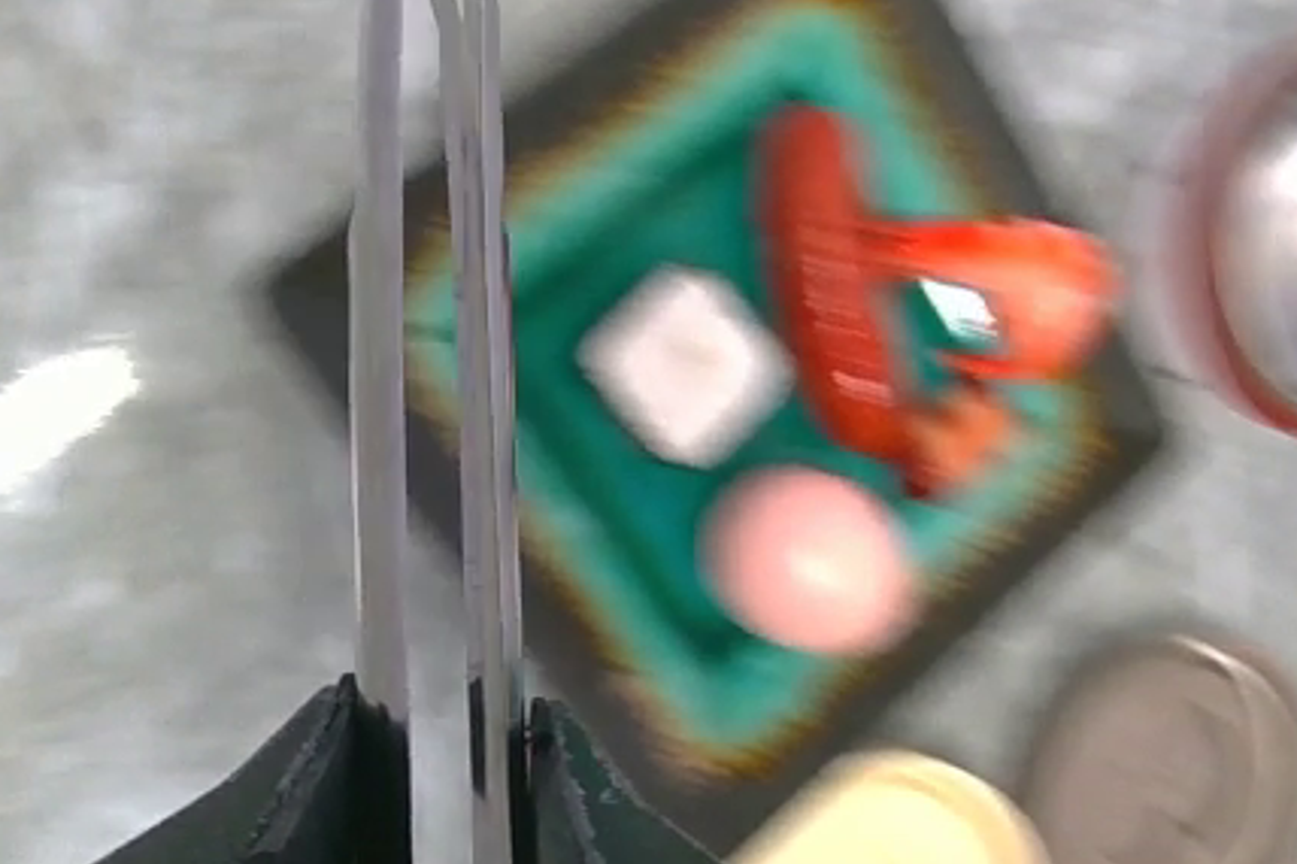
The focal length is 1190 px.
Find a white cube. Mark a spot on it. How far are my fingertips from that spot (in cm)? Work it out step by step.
Where the fingertips would meet: at (448, 721), depth: about 14.9 cm
White cube: at (692, 374), depth: about 30.5 cm
Ahead = object depth - fingertip depth = 30.5 - 14.9 = 15.6 cm
Right of the fingertips: about 5.6 cm
Down from the fingertips: about -7.1 cm
Distance = sqrt(ahead^2 + right^2 + down^2) = sqrt(15.6^2 + 5.6^2 + (-7.1)^2) = 18.0 cm
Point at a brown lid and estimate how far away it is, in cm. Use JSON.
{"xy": [1171, 756], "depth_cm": 39.9}
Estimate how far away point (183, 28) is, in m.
0.295
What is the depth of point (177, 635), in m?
0.313
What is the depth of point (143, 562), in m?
0.309
